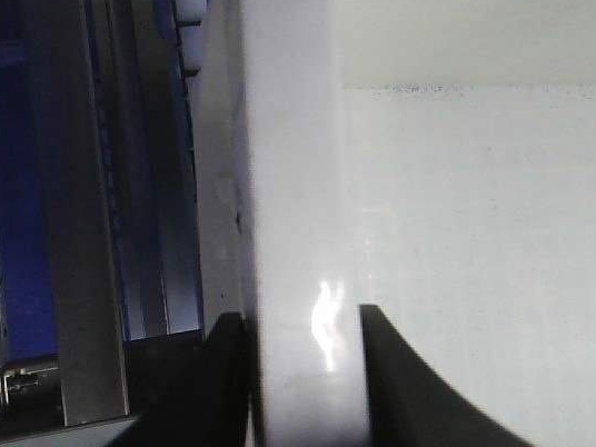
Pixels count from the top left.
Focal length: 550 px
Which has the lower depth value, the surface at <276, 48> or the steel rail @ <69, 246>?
surface at <276, 48>
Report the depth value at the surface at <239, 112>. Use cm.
9.4
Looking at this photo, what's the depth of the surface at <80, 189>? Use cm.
33.3
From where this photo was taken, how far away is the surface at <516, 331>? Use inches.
12.6
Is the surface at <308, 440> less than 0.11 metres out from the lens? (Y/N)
Y
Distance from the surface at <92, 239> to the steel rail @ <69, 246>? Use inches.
0.5
